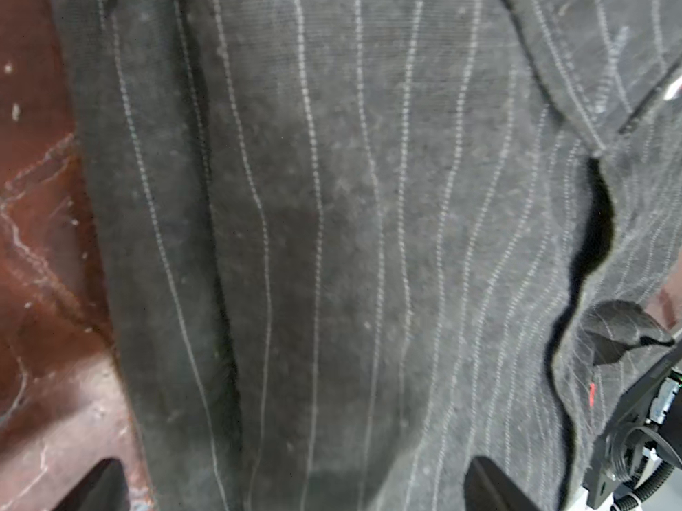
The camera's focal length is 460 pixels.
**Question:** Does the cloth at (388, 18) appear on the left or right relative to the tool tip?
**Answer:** Right.

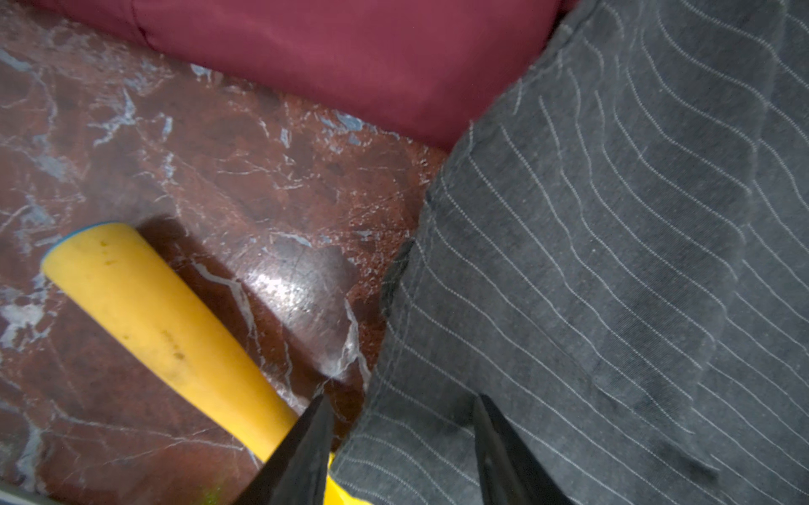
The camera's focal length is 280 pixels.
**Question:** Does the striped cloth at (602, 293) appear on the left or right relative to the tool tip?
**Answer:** Right.

